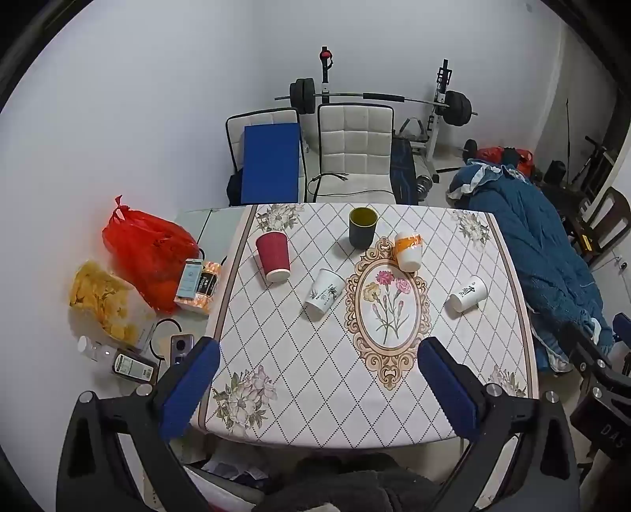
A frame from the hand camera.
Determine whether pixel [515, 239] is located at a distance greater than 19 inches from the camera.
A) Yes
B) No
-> A
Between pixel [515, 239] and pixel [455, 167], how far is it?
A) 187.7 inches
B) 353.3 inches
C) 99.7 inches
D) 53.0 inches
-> D
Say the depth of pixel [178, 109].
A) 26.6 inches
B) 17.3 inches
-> A
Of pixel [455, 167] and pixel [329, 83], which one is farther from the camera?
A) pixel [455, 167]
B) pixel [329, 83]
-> A
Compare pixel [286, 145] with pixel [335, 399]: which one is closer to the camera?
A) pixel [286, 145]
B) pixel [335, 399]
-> B
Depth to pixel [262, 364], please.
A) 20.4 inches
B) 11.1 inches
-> A
